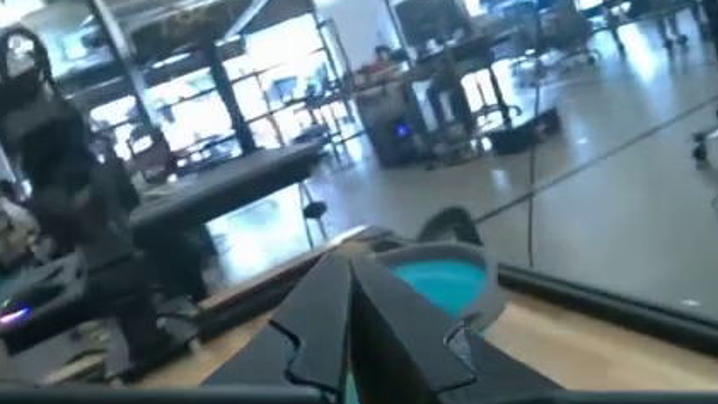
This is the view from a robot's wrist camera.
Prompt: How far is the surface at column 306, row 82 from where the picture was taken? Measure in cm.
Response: roughly 528.7 cm

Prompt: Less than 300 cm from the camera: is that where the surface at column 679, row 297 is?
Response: yes

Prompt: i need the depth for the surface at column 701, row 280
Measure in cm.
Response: roughly 208.7 cm

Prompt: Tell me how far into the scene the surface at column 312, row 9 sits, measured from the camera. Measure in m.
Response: roughly 5.302 m

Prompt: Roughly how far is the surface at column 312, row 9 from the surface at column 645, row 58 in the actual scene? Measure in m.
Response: roughly 3.211 m

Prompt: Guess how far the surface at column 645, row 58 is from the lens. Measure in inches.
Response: roughly 215.4 in

